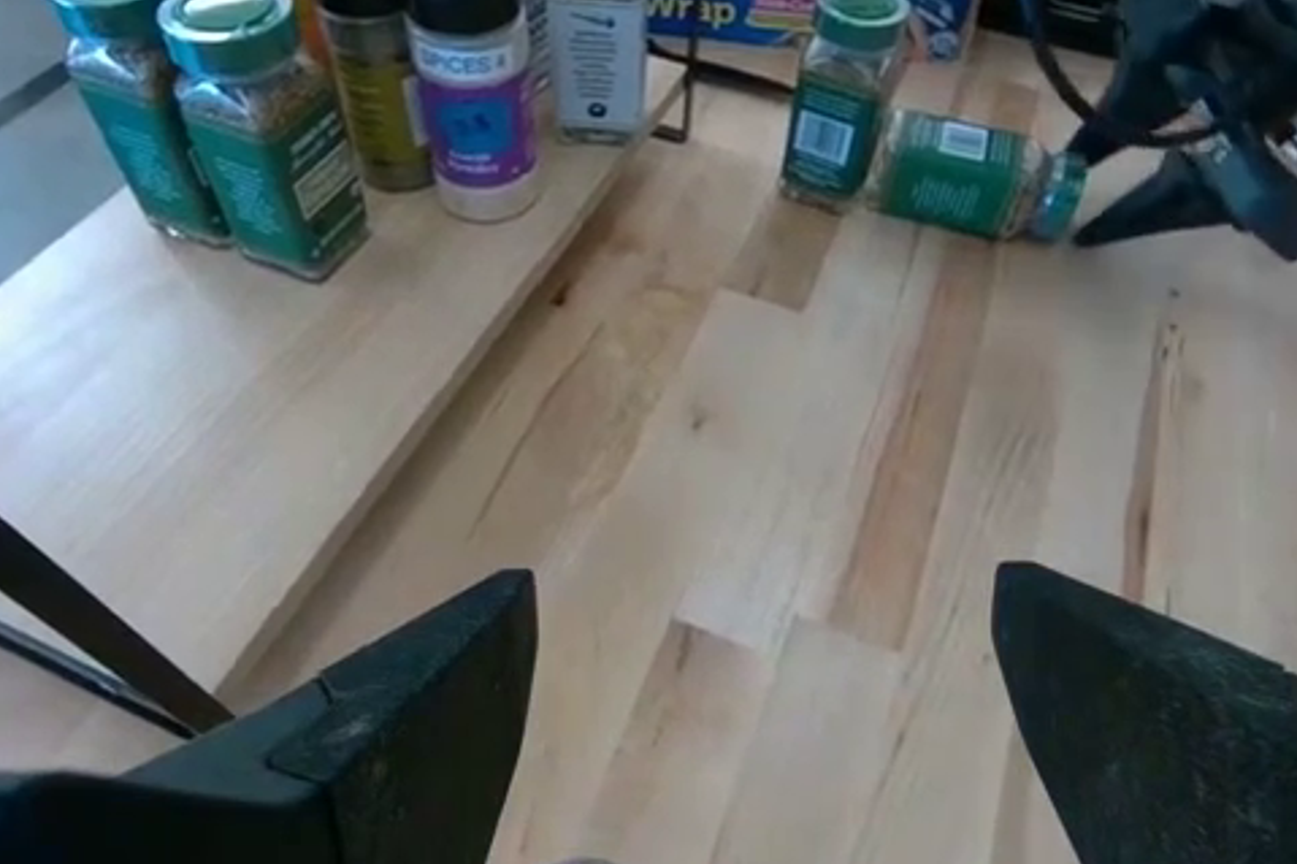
If the camera may only move in a straight line, which of the green lid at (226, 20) or the green-labelled jar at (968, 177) is the shorter trip to bump?
the green lid
Would light from a torch held at the green-labelled jar have to travel left or right across the picture to reach the green lid?
left
Suppose an object were set at the exact midpoint of the green-labelled jar and the green lid. Would it show up left of the green-labelled jar in the image?
yes
Dragging both straight at the camera, does the green lid reach it before the green-labelled jar?
yes
